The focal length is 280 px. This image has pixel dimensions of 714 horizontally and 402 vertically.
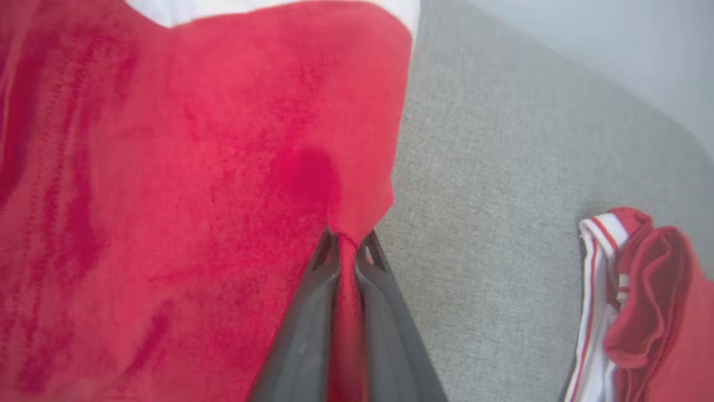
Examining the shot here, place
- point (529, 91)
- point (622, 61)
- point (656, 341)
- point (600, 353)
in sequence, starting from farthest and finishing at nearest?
point (622, 61), point (529, 91), point (600, 353), point (656, 341)

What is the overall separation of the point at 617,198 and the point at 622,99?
0.109 meters

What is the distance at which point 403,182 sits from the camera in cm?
16.4

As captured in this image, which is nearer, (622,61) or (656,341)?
(656,341)

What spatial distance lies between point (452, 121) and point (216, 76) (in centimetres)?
14.3

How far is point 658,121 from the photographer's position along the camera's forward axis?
0.251 m

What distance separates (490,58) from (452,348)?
210 mm

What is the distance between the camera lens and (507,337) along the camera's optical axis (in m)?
0.164

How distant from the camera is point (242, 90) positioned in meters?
0.140

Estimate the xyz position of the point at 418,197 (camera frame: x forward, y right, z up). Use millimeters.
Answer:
(165, 37, 15)

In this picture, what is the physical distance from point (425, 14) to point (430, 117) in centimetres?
9.1

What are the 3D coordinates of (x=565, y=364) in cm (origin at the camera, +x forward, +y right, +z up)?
(17.0, 13.4, -9.2)

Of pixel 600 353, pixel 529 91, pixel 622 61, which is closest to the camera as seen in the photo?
pixel 600 353

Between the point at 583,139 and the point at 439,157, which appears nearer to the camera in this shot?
the point at 439,157

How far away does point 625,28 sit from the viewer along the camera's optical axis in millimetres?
304

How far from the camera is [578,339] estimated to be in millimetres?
173

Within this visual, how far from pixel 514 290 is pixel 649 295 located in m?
0.076

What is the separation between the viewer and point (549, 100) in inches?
8.31

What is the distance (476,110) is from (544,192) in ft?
0.244

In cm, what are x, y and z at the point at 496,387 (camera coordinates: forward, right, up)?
(15.9, 8.2, -9.8)

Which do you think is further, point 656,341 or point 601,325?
point 601,325

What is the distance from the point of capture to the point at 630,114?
0.239 m

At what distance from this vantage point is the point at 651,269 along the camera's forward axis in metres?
0.157
